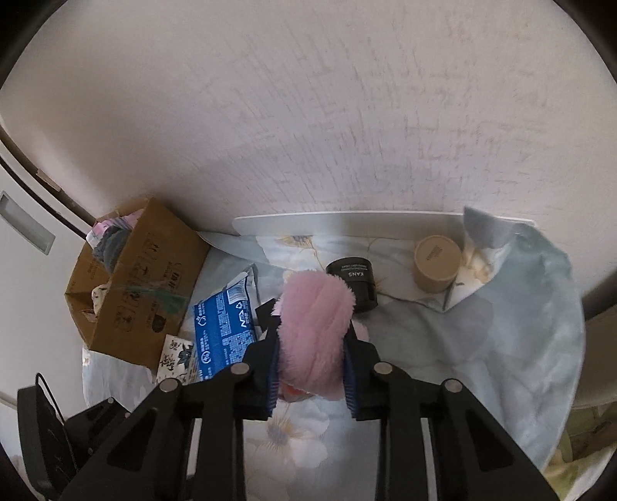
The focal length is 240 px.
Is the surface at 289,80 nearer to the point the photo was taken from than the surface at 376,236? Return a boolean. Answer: True
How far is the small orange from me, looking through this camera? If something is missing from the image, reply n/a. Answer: n/a
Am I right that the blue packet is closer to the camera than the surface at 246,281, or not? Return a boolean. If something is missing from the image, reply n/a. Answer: True
